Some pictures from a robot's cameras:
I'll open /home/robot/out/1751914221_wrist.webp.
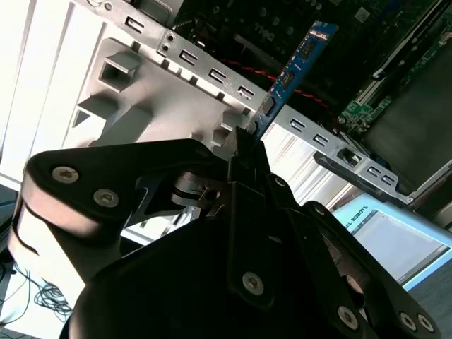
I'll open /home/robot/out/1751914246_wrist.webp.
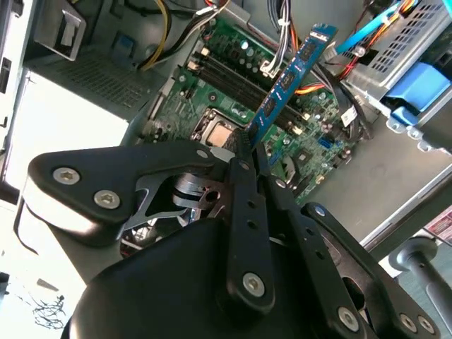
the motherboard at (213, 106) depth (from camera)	35.3 cm
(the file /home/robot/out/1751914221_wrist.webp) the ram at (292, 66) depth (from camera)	14.7 cm
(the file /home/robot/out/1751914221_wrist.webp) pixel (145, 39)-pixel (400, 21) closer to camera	pixel (145, 39)
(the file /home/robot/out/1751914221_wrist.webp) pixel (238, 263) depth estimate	7.1 cm
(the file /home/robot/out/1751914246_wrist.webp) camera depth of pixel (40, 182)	7.0 cm
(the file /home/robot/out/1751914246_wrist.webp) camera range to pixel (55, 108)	21.2 cm
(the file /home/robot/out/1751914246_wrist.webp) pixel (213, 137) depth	37.0 cm
